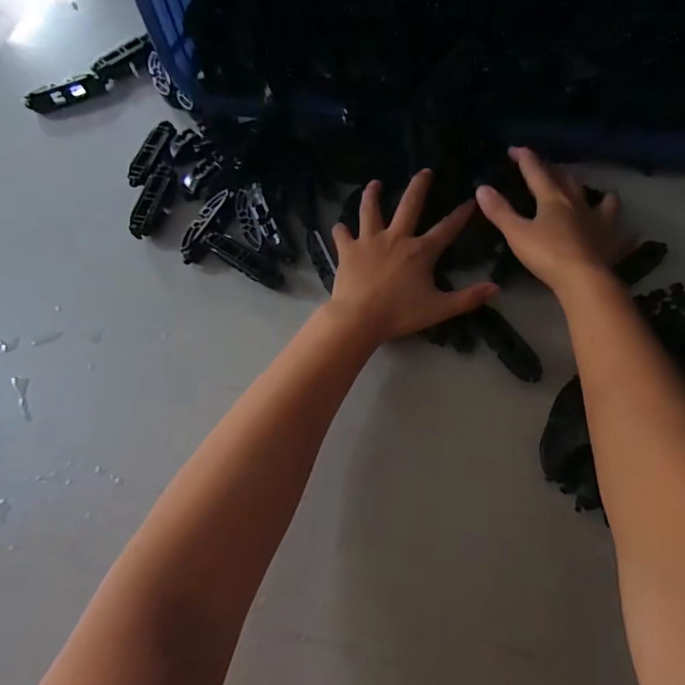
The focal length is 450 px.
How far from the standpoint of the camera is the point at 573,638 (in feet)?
0.85

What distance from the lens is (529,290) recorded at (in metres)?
0.39

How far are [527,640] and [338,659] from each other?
0.12 meters

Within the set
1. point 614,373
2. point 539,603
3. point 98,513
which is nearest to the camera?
point 614,373

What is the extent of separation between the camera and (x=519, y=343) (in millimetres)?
328

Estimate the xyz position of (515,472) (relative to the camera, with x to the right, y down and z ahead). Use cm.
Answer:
(12.4, 9.2, 30.4)

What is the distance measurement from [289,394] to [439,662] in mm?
195

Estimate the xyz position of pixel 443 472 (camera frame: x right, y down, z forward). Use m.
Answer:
(0.074, 0.093, 0.312)

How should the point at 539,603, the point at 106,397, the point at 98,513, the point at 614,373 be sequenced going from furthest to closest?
1. the point at 106,397
2. the point at 98,513
3. the point at 539,603
4. the point at 614,373

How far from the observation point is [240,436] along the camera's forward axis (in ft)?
0.83

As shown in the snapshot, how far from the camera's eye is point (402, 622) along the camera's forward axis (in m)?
0.28

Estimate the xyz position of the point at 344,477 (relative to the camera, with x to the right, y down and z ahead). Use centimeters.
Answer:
(0.4, 9.6, 32.0)

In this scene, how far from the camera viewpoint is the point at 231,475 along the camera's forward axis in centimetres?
24.0

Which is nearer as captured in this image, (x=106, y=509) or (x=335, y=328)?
(x=335, y=328)

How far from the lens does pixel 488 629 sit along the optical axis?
0.28 metres

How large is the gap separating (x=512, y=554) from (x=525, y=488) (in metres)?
0.04

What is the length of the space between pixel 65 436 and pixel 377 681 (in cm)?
28.4

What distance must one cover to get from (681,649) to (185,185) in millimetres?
490

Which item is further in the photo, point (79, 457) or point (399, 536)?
point (79, 457)

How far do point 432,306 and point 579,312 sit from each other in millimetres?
103

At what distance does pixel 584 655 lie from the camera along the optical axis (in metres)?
0.25

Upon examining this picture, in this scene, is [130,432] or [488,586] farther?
[130,432]

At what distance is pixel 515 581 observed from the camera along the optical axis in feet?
0.93
